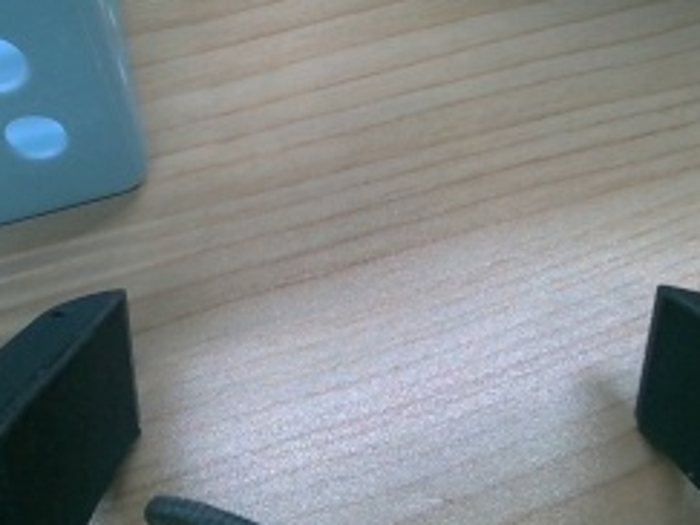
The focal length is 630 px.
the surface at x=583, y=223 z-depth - 4.8 inches
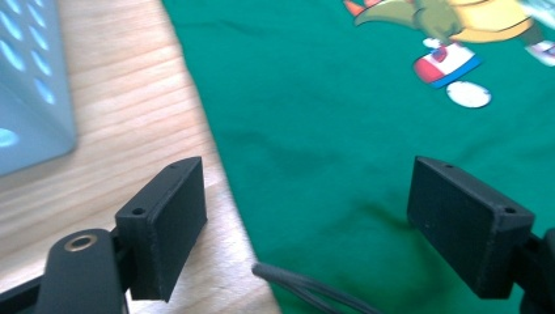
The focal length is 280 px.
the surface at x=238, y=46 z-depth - 5.7 inches
